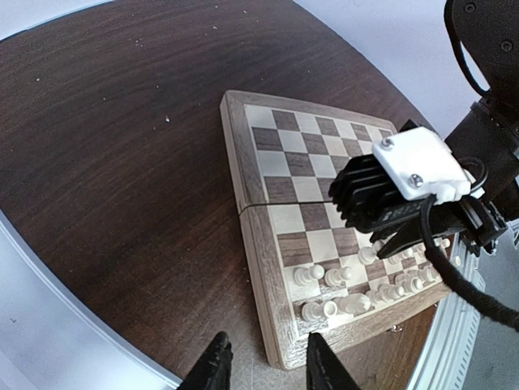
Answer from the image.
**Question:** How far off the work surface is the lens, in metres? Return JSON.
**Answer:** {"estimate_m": 0.227}

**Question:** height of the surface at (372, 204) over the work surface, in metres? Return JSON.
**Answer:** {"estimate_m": 0.147}

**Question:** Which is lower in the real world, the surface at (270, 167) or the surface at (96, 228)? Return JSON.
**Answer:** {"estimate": "surface at (96, 228)"}

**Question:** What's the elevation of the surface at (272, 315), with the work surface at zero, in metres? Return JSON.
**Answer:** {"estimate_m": 0.025}

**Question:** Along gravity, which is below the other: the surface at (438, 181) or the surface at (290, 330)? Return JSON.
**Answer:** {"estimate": "surface at (290, 330)"}

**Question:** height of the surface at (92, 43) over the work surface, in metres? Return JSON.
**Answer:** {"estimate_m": 0.000}

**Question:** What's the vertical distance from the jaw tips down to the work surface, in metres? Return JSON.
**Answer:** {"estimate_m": 0.129}

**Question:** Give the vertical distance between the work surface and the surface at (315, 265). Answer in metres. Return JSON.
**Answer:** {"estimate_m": 0.028}

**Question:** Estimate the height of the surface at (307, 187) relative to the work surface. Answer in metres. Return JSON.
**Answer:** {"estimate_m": 0.025}

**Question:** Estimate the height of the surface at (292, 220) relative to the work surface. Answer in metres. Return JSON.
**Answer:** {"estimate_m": 0.025}

